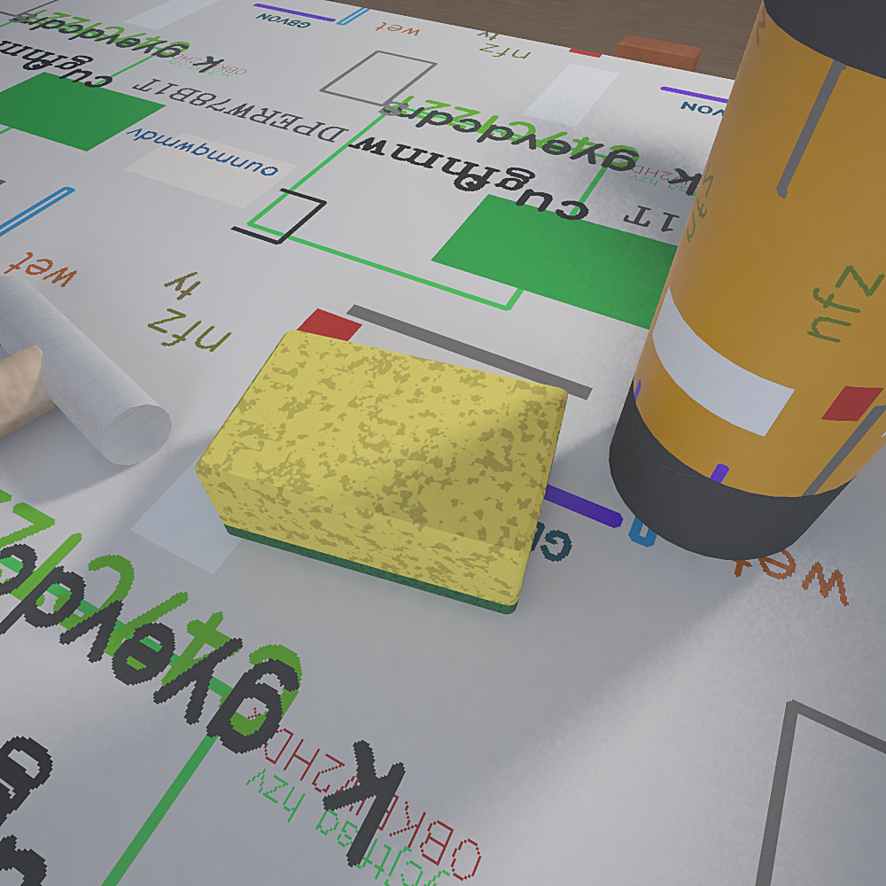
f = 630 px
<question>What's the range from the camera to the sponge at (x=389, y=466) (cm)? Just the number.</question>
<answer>19.2</answer>
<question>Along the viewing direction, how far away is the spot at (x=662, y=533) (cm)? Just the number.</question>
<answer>22.1</answer>
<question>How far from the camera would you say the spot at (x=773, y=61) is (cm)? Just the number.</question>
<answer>12.2</answer>
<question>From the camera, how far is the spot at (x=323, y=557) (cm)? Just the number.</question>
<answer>21.2</answer>
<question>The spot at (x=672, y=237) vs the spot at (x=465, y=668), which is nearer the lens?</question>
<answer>spot at (x=465, y=668)</answer>
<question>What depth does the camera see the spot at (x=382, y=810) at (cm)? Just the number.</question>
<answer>17.0</answer>
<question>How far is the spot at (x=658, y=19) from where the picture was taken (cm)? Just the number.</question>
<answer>251.4</answer>
